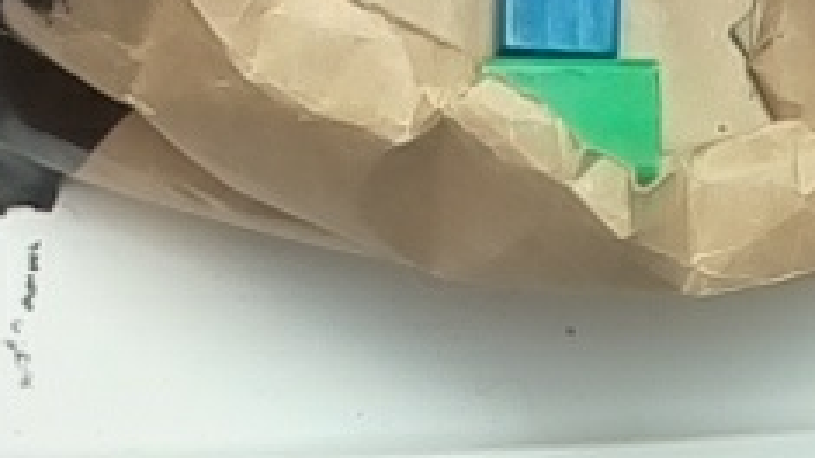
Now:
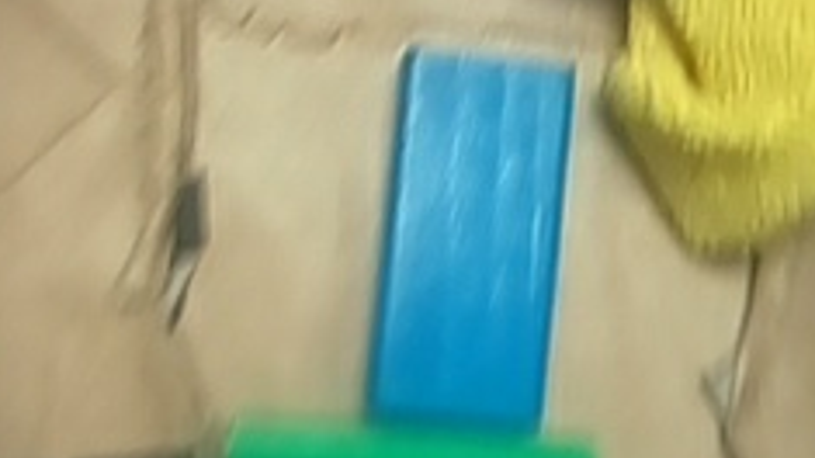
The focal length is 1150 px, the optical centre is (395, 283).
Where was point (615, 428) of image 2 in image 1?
[672, 63]
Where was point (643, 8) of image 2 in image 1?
out of view
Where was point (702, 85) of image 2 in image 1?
out of view
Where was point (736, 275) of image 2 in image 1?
out of view
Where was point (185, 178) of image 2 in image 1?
out of view
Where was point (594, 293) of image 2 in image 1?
out of view
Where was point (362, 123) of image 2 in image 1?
out of view
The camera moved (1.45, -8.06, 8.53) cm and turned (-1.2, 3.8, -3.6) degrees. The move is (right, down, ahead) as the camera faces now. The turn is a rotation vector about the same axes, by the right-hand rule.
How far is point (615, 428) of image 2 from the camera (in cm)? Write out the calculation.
Same point in image 1: (672, 63)
Lens distortion: small
Corrected for the turn = (672, 63) rotated by (1.2, -3.8, 3.6) degrees = (607, 57)
Disparity in y = 57 - 428 = -371 px
Pixels from centre = 57 - 283 = -226 px
Depth = (focal length * move down - pixels from centre * move ahead) / disparity = (1150 * (-8.06) - (-226) * 8.53) / (-371) = (-9269 - (-1927.78)) / (-371) = -7341.22 / (-371) = 19.8 cm
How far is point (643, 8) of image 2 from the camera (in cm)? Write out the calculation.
Same point in image 1: out of view, so can't triangulate
Estimated depth: about 19.0 cm
